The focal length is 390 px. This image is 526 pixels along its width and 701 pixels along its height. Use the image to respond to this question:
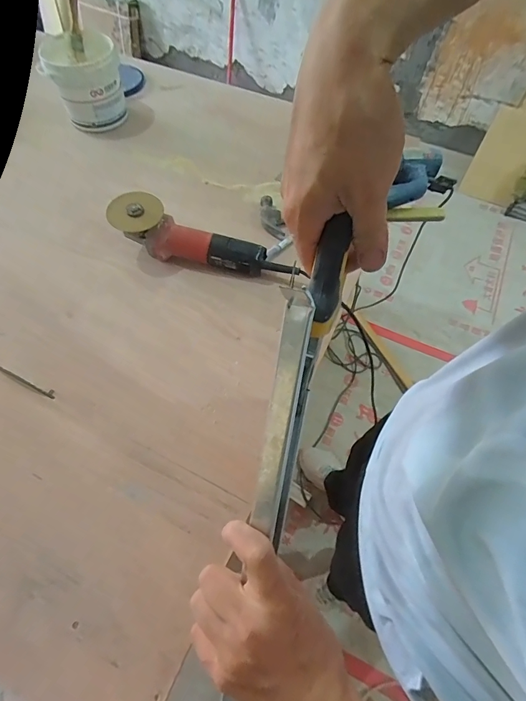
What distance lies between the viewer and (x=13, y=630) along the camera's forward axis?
45.2 centimetres

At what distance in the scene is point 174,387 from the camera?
1.992 ft

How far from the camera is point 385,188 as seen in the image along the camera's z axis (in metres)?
0.219

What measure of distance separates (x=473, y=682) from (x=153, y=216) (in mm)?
703

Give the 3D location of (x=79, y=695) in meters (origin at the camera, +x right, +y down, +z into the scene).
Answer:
(-0.203, 0.381, 0.426)

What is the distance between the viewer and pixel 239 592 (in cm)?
27.0

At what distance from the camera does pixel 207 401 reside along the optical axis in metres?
0.595

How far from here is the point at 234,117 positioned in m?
0.944

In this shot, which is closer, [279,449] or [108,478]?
[279,449]

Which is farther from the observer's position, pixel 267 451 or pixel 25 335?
pixel 25 335

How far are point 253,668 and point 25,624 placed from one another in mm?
360

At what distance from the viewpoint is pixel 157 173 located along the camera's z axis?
33.13 inches

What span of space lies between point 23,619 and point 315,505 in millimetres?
914

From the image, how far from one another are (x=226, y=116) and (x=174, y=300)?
0.560 metres

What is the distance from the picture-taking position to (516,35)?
4.870ft

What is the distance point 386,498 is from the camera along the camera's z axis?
0.351 metres

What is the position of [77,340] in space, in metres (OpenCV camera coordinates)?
(-0.310, -0.016, 0.644)

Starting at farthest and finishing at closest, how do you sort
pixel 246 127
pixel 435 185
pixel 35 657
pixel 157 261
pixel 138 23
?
pixel 138 23 → pixel 246 127 → pixel 435 185 → pixel 157 261 → pixel 35 657

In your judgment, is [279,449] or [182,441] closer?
[279,449]

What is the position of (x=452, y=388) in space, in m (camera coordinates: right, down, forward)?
(0.151, 0.030, 0.307)

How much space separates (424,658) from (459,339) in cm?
138.5

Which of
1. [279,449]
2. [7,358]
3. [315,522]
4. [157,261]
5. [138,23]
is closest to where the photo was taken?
[279,449]

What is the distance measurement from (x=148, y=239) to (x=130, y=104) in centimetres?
51.5
